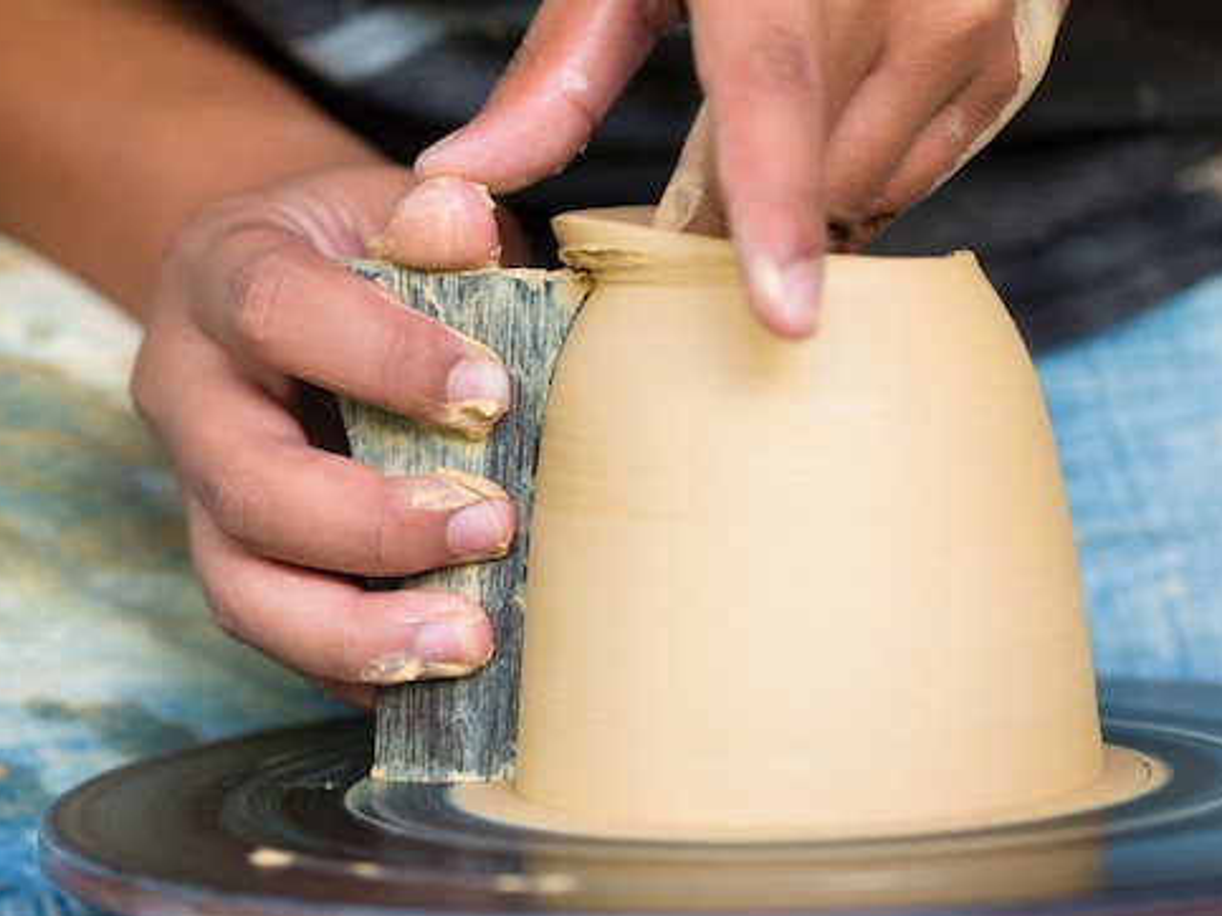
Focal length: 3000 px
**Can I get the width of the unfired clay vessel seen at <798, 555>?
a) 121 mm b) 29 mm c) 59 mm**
a

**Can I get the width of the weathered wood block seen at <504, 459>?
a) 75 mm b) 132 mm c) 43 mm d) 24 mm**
c

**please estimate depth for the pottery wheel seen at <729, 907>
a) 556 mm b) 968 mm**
a

